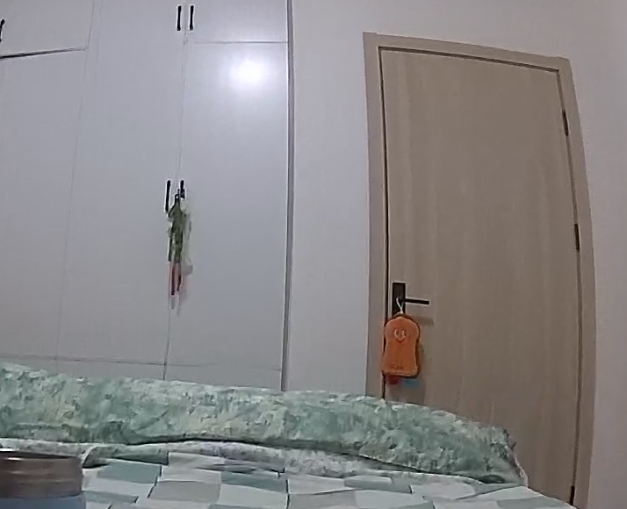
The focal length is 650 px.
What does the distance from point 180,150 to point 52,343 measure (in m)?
0.87

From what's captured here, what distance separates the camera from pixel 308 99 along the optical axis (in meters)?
2.51

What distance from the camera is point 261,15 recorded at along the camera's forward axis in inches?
102.31

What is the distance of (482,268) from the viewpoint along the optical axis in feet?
7.80

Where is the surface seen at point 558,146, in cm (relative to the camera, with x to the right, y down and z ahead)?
(100.0, -45.8, 251.0)

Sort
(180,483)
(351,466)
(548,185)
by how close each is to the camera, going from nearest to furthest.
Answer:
(180,483) → (351,466) → (548,185)

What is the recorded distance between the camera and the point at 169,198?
7.817 ft

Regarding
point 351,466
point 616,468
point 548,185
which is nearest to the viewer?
point 351,466

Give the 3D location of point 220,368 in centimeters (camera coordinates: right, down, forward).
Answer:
(-32.3, 39.8, 226.1)

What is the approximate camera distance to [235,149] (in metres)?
2.45

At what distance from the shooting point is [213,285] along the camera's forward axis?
2328 mm

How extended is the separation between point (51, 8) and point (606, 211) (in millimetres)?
2422

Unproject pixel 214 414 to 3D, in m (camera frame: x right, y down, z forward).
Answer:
(-0.174, 0.285, 1.134)

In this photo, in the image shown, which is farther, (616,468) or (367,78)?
(367,78)

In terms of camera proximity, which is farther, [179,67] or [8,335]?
[179,67]

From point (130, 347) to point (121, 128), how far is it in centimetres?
86.0

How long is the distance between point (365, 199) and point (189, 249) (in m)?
0.67

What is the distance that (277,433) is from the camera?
1095 millimetres

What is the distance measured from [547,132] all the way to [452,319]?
887mm

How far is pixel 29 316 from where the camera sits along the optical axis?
2277 mm

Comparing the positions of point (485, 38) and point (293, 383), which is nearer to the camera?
point (293, 383)

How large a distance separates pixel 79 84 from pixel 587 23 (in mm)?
2112

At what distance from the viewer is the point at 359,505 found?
812 millimetres
